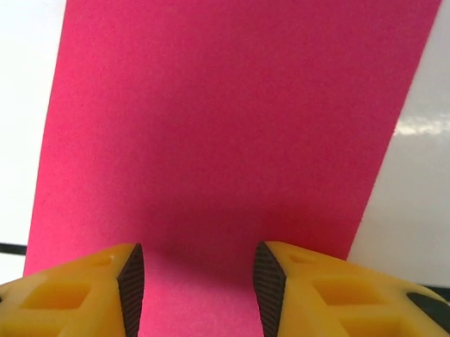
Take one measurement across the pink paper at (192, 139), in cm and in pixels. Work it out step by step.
Real size ≈ 9.5 cm
Edges: (48, 115), (376, 170)
Apparent size = √((376 − 48)² + (170 − 115)²) = 333 px
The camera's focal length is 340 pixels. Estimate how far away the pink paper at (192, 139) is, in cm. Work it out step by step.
Depth = focal length × real size ÷ apparent size = 340 × 9.5 ÷ 333 = 9.7 cm
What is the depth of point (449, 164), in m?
0.08
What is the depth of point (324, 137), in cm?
8.5
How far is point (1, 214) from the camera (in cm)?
11.9
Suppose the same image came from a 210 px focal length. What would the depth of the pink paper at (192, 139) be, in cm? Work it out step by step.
Depth = focal length × real size ÷ apparent size = 210 × 9.5 ÷ 333 = 6.0 cm
